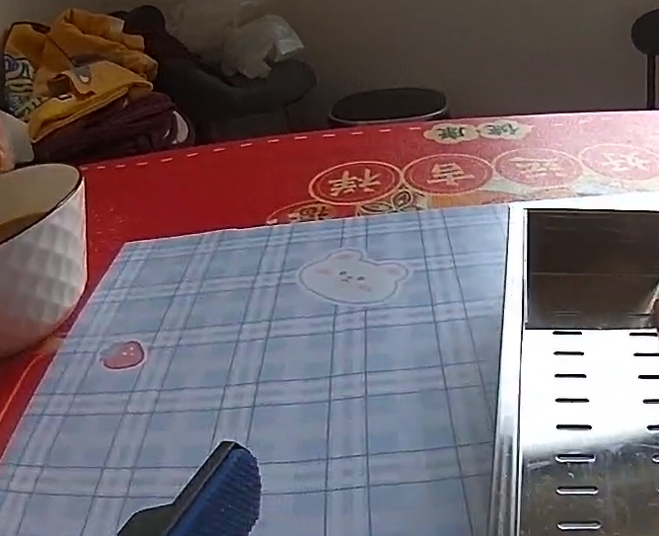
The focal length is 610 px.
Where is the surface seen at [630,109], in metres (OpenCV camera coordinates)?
(0.669, -0.370, 1.224)

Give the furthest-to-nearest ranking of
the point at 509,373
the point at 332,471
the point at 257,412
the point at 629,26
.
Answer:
the point at 629,26, the point at 257,412, the point at 332,471, the point at 509,373

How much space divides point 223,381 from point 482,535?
146 mm

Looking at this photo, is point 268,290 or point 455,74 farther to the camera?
point 455,74

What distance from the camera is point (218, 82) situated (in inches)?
38.75

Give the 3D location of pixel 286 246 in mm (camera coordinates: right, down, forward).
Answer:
(-28, -14, 397)

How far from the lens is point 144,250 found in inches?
16.79

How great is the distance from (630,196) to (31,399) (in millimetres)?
407

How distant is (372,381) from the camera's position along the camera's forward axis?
0.270m

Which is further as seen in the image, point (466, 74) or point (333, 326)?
point (466, 74)

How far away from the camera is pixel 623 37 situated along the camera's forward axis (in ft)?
3.791

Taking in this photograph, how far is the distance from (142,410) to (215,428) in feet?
0.143

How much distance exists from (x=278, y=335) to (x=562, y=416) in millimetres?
149

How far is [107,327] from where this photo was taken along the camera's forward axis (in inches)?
13.59

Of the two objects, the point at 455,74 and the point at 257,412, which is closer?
the point at 257,412

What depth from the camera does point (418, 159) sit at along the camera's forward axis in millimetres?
504

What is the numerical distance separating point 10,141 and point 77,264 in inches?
17.11

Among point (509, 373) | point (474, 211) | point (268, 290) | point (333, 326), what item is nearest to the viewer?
point (509, 373)

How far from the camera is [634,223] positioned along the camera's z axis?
290 mm

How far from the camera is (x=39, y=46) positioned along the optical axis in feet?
2.823

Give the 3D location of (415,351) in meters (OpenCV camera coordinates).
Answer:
(0.040, 0.039, 0.283)

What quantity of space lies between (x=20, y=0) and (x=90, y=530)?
0.985 meters

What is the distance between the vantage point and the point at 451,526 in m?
0.195
